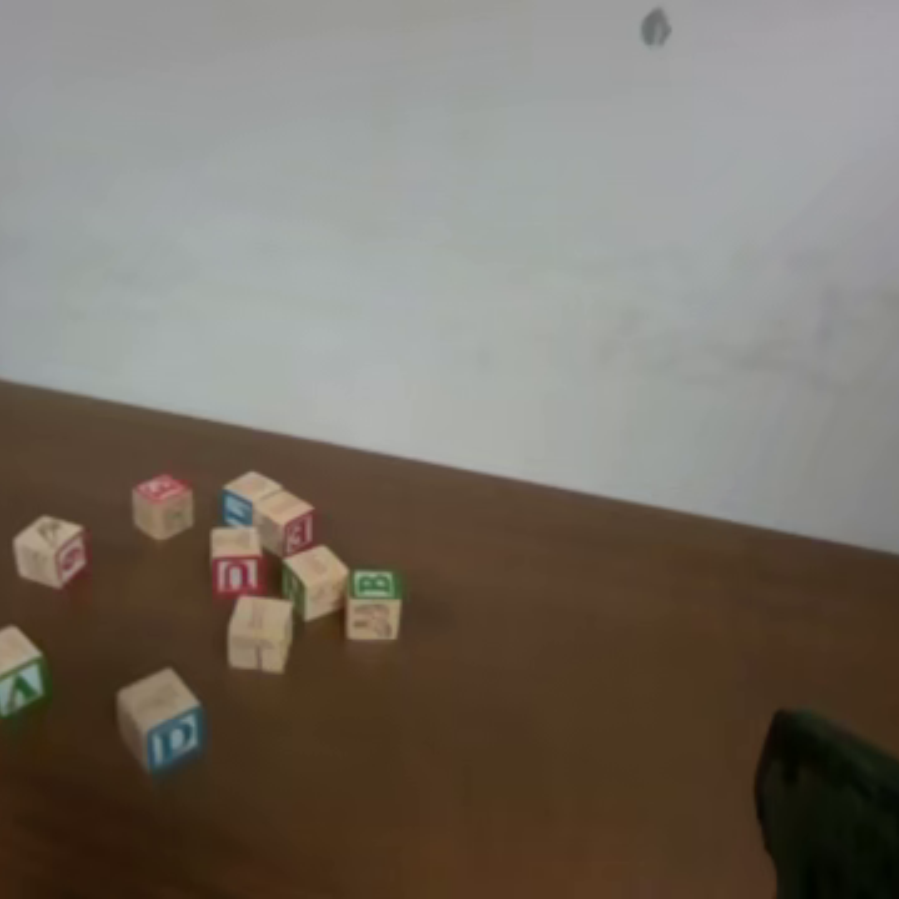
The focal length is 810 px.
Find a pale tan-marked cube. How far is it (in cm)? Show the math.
Position in the image: (163, 498)
Edge pixels: (163, 475), (163, 538)
Size in the image = 538 - 475 = 63 px
Physical size ≈ 4.3 cm
Depth = focal length * physical size / size in the image = 810 * 4.3 / 63 = 55.3 cm
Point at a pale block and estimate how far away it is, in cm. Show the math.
Position in the image: (313, 570)
Edge pixels: (285, 594), (348, 570)
Size in the image = sqrt((348 - 285)^2 + (594 - 570)^2) = 67 px
Physical size ≈ 4.2 cm
Depth = focal length * physical size / size in the image = 810 * 4.2 / 67 = 50.8 cm
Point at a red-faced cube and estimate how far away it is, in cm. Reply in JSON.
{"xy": [235, 540], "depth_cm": 51.2}
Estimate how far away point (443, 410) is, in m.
0.66
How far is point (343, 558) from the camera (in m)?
0.56
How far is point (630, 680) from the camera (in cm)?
47.3
